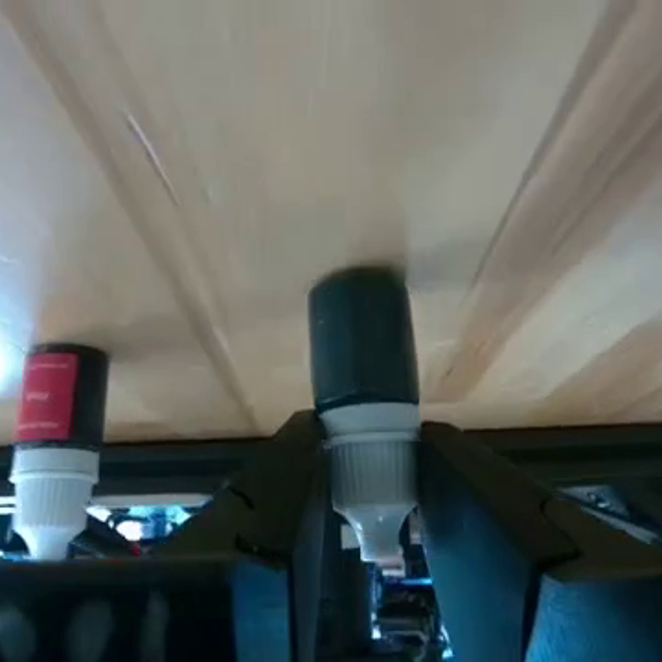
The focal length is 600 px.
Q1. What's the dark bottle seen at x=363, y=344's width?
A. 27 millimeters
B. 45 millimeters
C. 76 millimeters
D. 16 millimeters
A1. D.

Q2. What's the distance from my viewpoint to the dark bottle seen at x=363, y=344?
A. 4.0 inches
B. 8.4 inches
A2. A.

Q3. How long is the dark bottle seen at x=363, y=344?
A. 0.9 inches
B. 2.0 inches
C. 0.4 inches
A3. B.

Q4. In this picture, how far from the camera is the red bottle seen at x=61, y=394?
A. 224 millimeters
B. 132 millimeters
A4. B.

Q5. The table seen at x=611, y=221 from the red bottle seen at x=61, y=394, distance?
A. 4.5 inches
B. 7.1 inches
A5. A.

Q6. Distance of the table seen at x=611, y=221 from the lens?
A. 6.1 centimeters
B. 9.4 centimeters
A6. B.

